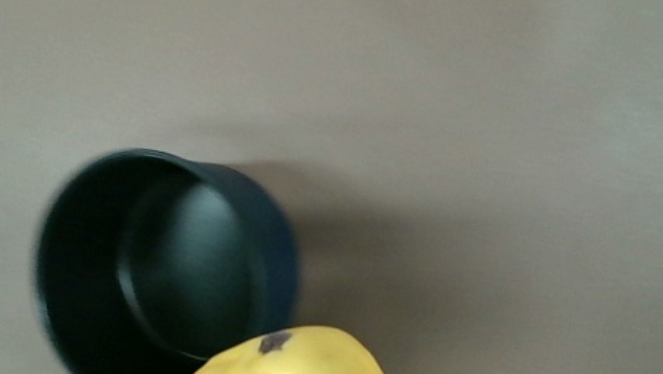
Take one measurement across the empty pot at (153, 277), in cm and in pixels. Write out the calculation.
Real size ≈ 18.0 cm
Edge pixels: (54, 346), (263, 188)
Apparent size = √((263 − 54)² + (346 − 188)²) = 262 px
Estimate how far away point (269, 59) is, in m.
0.407
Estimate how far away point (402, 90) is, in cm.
37.9
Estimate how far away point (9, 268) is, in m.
0.503
